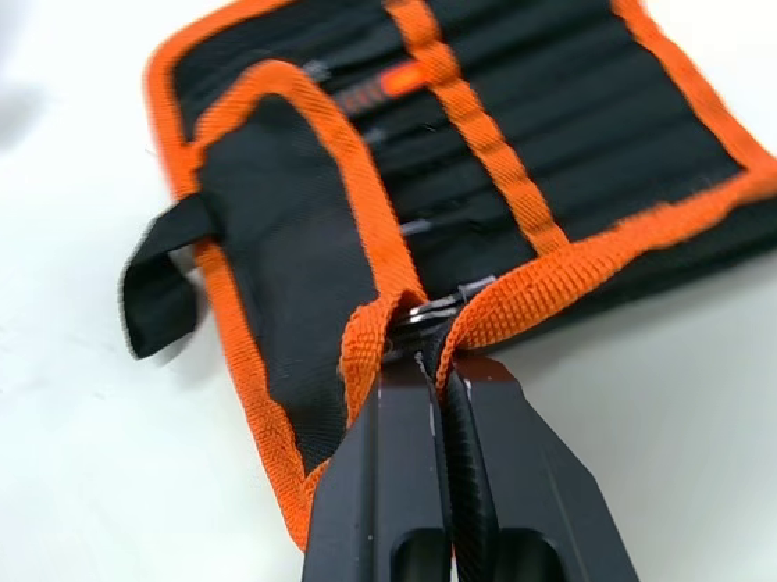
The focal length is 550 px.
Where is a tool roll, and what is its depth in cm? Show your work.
Position in the image: (530, 163)
Opposite edges: (137, 353), (658, 31)
Size in pixels = √((658 - 137)² + (353 - 31)²) = 612 px
True size ≈ 18.8 cm
Depth = focal length × true size / size in pixels = 550 × 18.8 / 612 = 16.9 cm
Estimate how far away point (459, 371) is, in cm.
8.1
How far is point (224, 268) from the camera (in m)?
0.164
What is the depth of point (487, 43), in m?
0.168
